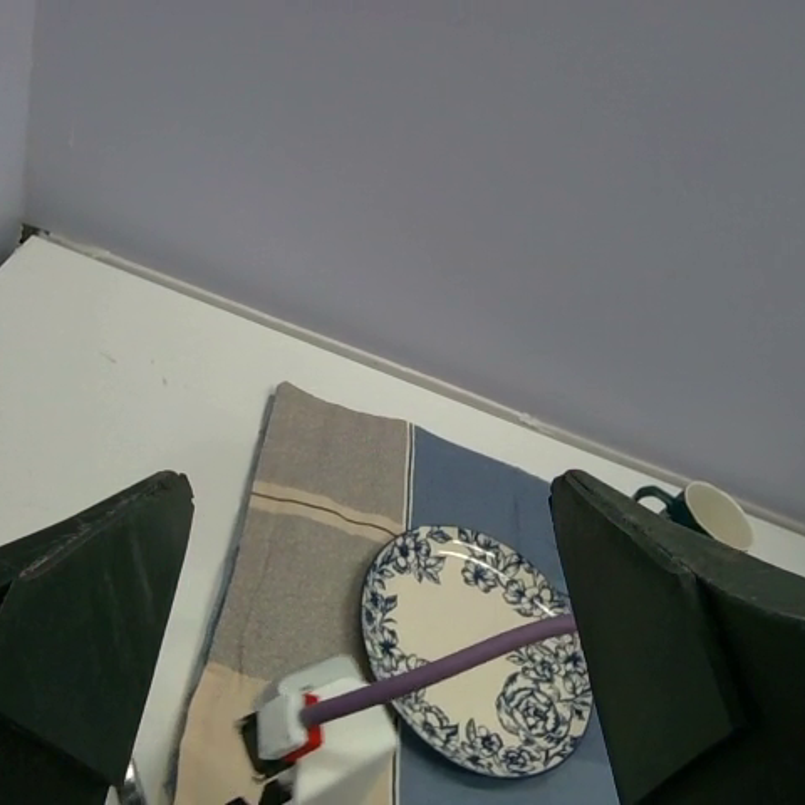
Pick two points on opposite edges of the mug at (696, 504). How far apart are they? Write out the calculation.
Actual size ≈ 10.4 cm
Opposite edges: (654, 486), (752, 529)
Size in pixels = √((752 − 654)² + (529 − 486)²) = 107 px
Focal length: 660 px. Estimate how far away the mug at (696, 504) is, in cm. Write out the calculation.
Depth = focal length × actual size ÷ size in pixels = 660 × 10.4 ÷ 107 = 64.1 cm
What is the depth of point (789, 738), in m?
0.064
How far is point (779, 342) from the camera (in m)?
0.747
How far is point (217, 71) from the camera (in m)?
0.584
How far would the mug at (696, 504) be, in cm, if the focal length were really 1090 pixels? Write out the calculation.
Depth = focal length × actual size ÷ size in pixels = 1090 × 10.4 ÷ 107 = 105.9 cm
